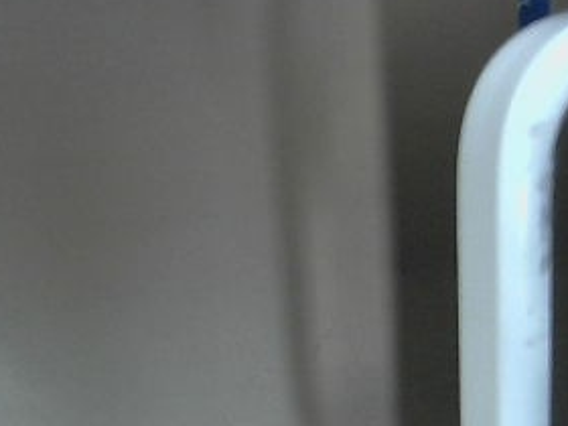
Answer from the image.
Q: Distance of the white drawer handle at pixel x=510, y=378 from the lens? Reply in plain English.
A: It's roughly 14 cm from the lens.
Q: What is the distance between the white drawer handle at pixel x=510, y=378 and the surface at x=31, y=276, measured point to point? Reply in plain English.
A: 15 cm or so.
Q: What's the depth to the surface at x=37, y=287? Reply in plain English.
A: That's 25 cm.
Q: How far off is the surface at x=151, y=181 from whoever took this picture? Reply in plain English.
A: Around 26 cm.
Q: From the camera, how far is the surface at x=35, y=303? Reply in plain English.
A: 25 cm.
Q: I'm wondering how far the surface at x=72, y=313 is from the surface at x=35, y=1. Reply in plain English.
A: Around 8 cm, point to point.
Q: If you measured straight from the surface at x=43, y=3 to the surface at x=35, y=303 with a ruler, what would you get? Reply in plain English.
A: 8 cm or so.
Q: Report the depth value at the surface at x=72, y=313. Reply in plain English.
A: I'd say 26 cm.
